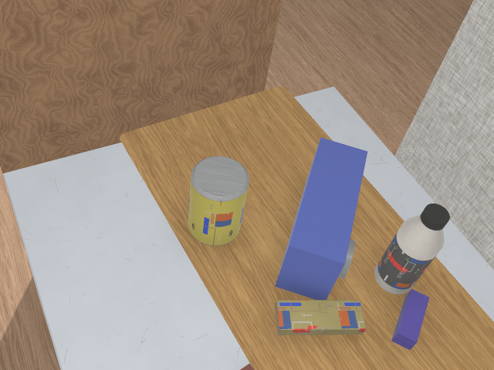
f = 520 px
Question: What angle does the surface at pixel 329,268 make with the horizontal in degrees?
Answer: 90 degrees

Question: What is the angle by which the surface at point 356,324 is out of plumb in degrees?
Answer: 87 degrees

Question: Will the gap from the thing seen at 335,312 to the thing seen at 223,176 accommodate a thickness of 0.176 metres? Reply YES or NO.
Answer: NO

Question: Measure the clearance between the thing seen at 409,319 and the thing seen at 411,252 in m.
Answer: 0.005 metres

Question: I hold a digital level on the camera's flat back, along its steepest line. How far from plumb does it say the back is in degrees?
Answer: 50 degrees

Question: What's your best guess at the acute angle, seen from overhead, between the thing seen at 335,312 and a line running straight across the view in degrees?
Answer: 3 degrees

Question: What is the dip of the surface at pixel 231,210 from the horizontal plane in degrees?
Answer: 90 degrees

